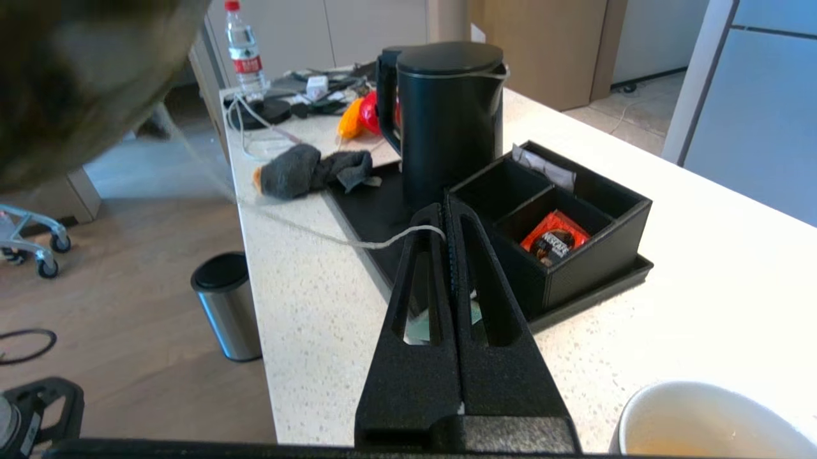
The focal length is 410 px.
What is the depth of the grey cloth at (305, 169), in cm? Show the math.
Physical span ~ 16.3 cm
Opposite edges: (260, 174), (372, 163)
Span in the image = sqrt((372 - 260)**2 + (174 - 163)**2) = 113 px
Distance from the camera = focal length * physical span / span in the image = 410 * 16.3 / 113 = 59.1 cm
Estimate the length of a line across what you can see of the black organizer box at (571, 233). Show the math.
Physical span ~ 13.7 cm
Opposite edges: (531, 170), (604, 283)
Span in the image = sqrt((604 - 531)**2 + (283 - 170)**2) = 135 px
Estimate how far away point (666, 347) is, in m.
0.347
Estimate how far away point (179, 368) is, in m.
1.408
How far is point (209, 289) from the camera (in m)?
1.257
